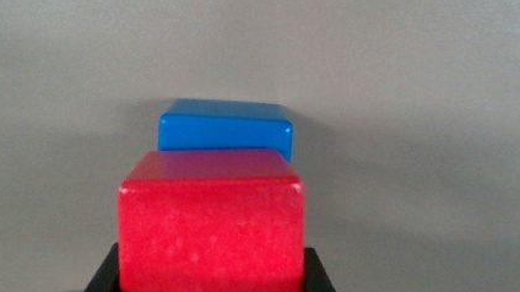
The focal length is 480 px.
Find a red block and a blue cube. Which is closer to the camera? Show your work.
Red block: pixel (211, 219), depth ≈ 13.3 cm
Blue cube: pixel (196, 124), depth ≈ 17.7 cm
Comparison: 13.3 < 17.7
Answer: red block
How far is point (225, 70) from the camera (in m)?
0.220
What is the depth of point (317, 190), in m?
0.228
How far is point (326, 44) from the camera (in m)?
0.219
